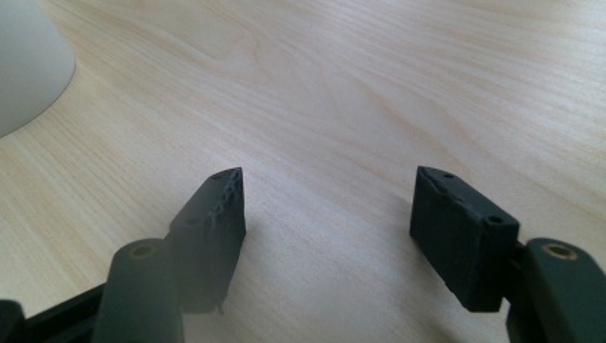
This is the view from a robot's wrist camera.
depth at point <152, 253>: 62 millimetres
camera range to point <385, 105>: 135 millimetres
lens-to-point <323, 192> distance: 115 millimetres
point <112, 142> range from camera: 131 millimetres
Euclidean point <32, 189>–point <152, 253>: 97 millimetres
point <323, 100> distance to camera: 138 millimetres
